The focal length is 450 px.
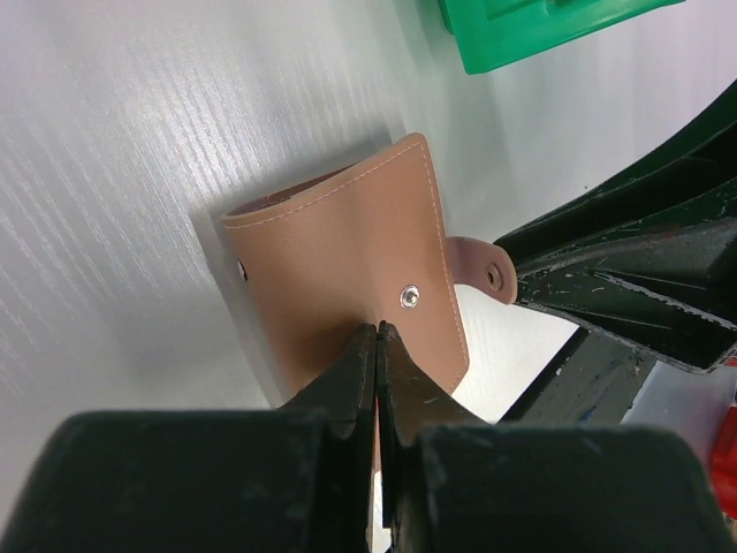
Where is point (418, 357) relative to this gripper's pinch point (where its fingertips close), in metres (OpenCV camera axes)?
(0.016, 0.011, 0.021)

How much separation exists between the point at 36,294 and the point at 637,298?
7.20 inches

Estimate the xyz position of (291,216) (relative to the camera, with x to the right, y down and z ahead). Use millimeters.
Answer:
(-22, -17, 123)

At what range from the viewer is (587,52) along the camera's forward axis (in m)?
0.255

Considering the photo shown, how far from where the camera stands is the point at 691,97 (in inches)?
15.38

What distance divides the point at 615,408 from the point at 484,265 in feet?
0.891

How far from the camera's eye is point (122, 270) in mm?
114

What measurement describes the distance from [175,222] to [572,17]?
0.134 m

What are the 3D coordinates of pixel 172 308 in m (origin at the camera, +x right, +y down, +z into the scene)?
(-0.056, 0.009, 0.124)

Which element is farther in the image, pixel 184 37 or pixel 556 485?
pixel 184 37

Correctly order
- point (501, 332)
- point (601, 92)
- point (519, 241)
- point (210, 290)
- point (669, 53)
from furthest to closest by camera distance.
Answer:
point (669, 53) → point (601, 92) → point (501, 332) → point (519, 241) → point (210, 290)

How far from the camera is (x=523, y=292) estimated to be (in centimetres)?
16.5

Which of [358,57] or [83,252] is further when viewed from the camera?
[358,57]

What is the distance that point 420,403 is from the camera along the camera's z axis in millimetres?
82

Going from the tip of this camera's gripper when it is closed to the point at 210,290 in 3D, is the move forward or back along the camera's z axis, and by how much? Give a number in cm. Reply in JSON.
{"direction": "back", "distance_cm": 1.9}

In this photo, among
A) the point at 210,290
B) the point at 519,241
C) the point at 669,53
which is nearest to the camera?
the point at 210,290

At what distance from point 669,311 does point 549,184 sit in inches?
4.33

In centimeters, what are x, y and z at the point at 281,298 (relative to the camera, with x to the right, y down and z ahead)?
(-2.6, 0.6, 12.8)

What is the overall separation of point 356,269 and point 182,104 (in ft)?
0.218

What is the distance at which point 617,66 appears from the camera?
0.284m

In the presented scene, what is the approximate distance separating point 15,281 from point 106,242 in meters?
0.020

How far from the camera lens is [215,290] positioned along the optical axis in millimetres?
132

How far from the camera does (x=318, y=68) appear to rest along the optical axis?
0.467ft

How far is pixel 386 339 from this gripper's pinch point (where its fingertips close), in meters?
0.024

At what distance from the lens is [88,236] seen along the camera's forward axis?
108mm

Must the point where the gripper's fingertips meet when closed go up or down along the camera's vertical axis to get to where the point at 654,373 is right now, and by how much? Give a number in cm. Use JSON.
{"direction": "down", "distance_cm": 7.0}
